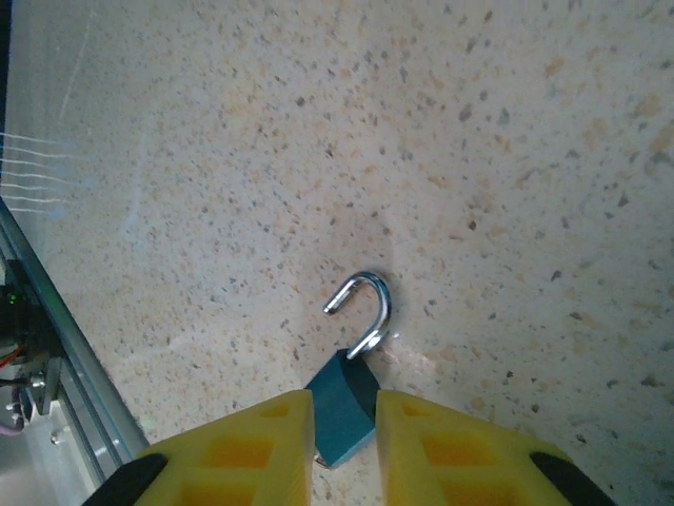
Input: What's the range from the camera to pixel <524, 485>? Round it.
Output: Around 2 in.
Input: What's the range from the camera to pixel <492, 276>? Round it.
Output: Around 4 in.
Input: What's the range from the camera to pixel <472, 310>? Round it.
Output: Around 4 in.
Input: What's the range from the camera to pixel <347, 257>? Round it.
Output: Around 5 in.
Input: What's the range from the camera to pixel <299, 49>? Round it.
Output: Around 6 in.
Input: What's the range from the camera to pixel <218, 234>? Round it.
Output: Around 7 in.
